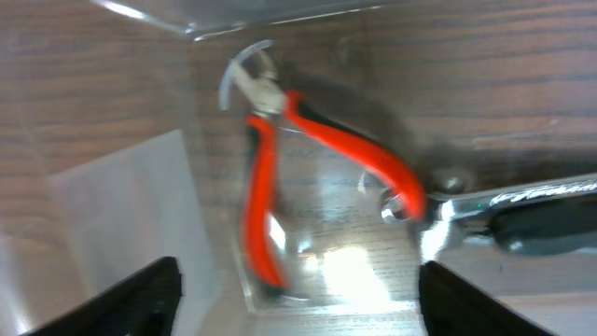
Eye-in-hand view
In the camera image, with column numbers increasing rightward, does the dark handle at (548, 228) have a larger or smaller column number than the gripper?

larger

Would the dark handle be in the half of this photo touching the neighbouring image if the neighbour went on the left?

no

